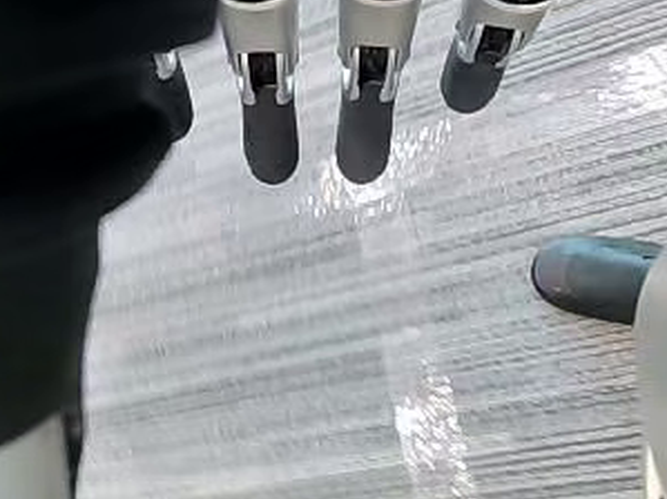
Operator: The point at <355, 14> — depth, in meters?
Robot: about 0.122m
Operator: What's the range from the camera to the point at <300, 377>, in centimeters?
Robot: about 63.3cm
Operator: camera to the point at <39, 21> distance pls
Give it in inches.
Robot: about 1.8in
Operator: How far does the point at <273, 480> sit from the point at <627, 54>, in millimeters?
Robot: about 486mm
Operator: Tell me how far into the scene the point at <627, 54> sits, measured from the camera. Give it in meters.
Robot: about 0.533m
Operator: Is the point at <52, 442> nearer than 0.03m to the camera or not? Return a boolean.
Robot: false
